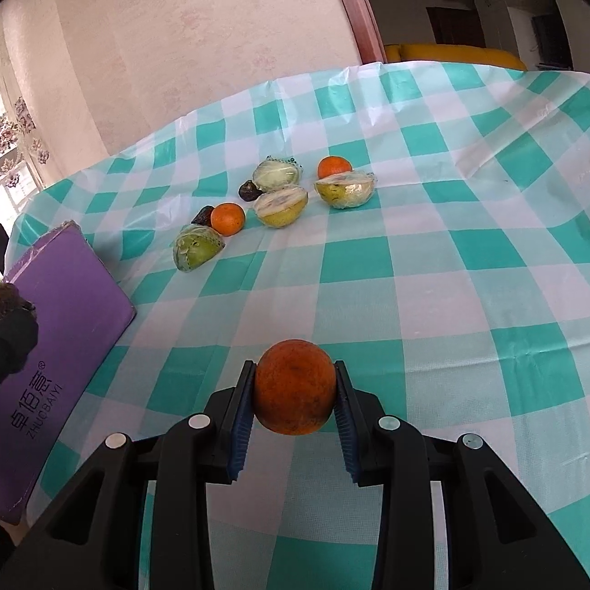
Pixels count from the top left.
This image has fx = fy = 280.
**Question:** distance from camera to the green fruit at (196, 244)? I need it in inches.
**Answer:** Close to 11.1 inches.

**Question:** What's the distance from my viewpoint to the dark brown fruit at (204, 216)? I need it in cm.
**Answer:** 34.2 centimeters, roughly.

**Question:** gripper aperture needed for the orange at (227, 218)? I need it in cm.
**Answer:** Something like 4.1 centimeters.

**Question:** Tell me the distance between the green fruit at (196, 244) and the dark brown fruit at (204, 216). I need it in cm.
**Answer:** It comes to 8.1 centimeters.

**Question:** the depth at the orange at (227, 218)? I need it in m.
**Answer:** Around 0.305 meters.

